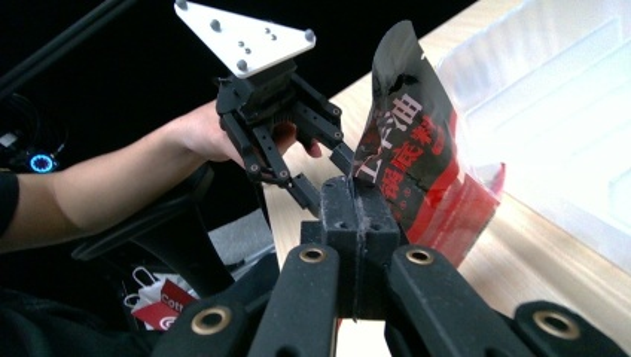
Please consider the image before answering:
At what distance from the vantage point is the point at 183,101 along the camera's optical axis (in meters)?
1.08

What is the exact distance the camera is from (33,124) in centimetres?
101.8

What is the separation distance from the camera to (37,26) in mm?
877

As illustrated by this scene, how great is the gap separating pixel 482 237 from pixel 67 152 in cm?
130.5

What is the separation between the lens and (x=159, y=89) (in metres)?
1.05

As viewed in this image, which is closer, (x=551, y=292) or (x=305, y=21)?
(x=551, y=292)

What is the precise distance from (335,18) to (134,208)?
2.837ft

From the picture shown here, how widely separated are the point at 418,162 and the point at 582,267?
0.465 ft

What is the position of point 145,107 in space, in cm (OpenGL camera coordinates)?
(-56.6, 23.5, -107.2)

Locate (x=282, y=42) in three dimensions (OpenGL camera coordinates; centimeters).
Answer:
(-2.4, 9.8, -23.2)

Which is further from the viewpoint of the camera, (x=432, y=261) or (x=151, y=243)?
(x=151, y=243)

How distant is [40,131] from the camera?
3.393 ft

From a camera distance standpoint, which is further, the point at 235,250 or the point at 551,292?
the point at 235,250

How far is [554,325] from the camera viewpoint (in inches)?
2.16

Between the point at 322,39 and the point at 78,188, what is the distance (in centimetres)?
84.8

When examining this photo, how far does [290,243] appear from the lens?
321 millimetres

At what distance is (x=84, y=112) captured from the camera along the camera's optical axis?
1.05 meters
